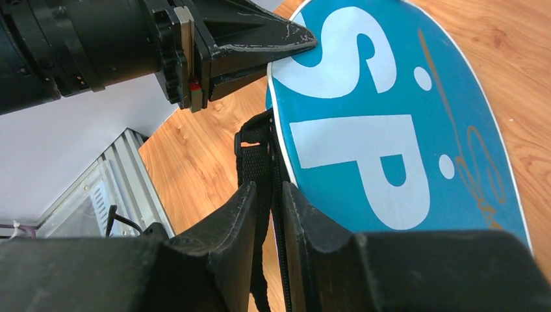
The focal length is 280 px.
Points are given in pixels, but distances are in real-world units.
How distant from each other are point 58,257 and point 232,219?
6.2 centimetres

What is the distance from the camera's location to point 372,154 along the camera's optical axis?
17.1 cm

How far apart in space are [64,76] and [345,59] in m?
0.17

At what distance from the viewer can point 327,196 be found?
149 mm

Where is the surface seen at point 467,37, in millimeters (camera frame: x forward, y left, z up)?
(316, -223, 134)

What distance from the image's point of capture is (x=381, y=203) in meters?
0.16

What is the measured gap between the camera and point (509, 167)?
0.783 ft

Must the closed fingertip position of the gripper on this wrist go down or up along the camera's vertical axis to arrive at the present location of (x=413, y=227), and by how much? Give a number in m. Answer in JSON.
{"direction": "down", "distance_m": 0.026}

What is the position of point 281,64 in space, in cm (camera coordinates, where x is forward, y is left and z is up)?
(17.7, -0.5, 5.8)

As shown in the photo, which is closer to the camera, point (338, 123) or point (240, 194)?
point (240, 194)

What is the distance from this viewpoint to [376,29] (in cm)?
21.5

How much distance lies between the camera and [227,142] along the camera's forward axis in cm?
42.0

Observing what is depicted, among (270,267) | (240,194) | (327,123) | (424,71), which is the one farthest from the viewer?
(270,267)

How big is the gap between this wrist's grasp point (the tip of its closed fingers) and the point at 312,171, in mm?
29

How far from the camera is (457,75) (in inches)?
9.52

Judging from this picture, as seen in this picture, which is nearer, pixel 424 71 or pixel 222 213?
pixel 222 213

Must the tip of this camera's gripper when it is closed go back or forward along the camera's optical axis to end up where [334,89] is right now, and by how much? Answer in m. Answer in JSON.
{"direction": "forward", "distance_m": 0.029}

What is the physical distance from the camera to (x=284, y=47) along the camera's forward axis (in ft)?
0.58

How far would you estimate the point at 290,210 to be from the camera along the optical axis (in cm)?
10.9

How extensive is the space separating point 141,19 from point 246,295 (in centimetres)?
13.9

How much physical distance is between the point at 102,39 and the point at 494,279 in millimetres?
166

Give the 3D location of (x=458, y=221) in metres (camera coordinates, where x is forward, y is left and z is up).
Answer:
(0.186, -0.125, -0.045)

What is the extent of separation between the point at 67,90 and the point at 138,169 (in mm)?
370

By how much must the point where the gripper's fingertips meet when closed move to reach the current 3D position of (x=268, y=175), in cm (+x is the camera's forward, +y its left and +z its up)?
(1.1, -0.3, 0.6)

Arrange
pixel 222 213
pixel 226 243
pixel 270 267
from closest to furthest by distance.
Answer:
pixel 226 243, pixel 222 213, pixel 270 267

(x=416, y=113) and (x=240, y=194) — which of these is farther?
(x=416, y=113)

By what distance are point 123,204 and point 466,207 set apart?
0.48 m
